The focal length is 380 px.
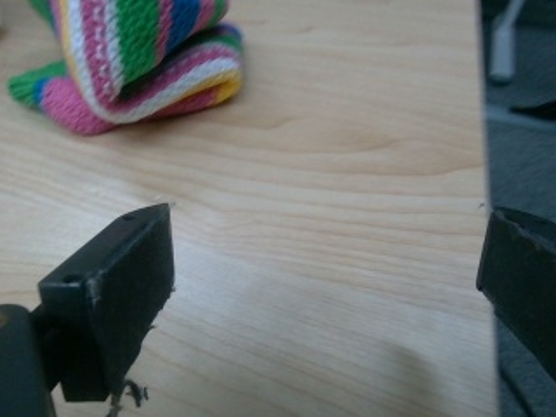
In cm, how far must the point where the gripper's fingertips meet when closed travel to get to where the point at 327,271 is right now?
2.9

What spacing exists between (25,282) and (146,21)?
10.3 cm

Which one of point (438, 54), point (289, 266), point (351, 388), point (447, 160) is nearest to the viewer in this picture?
point (351, 388)

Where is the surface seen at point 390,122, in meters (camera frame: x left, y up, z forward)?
(-0.057, 0.043, 0.188)

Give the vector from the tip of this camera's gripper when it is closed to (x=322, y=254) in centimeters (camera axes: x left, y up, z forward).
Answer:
(-0.5, -1.1, 2.8)

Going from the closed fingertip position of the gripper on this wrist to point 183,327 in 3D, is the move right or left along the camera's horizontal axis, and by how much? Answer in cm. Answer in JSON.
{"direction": "left", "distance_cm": 4.3}

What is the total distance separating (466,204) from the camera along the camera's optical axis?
0.508ft

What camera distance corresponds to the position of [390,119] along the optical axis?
190 mm

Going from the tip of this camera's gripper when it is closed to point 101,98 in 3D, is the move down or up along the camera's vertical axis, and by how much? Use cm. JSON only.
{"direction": "up", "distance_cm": 4.8}

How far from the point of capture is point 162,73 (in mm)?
163

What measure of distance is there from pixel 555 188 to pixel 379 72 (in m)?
0.950

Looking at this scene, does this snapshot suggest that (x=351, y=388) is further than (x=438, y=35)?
No

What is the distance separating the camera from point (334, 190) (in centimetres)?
16.0

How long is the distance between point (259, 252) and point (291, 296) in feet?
0.069

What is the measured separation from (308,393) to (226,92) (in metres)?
0.139

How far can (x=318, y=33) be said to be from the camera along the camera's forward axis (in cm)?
24.8

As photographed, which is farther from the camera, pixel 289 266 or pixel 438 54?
pixel 438 54

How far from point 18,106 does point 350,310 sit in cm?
19.5

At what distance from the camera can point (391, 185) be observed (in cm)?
16.2

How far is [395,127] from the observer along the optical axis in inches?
7.32

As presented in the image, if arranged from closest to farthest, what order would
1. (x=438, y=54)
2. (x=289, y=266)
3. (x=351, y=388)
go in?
(x=351, y=388), (x=289, y=266), (x=438, y=54)

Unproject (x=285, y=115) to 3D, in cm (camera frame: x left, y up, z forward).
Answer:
(-0.4, 4.7, 19.2)

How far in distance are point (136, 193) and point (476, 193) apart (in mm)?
144

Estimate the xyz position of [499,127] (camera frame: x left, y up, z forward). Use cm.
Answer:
(-64.1, 23.4, 106.9)

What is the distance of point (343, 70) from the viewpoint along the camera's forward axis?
219mm

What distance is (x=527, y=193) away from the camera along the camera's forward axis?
3.001 ft
